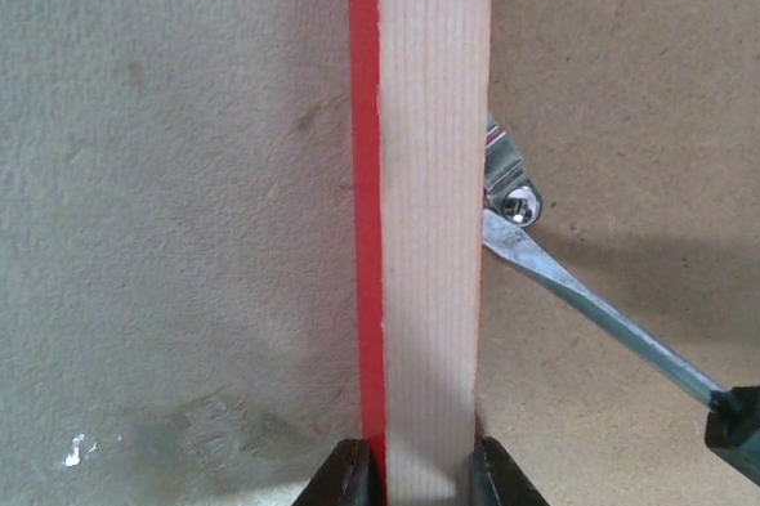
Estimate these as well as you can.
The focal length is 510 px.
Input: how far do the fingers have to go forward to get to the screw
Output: Roughly 1.2 centimetres ahead of the tips.
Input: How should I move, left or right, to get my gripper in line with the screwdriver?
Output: Confirmed: right.
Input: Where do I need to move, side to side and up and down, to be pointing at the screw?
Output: The move is 1.7 centimetres to the right and 4.8 centimetres up.
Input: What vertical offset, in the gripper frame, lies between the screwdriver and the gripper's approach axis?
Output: Looks like 2.3 centimetres up.
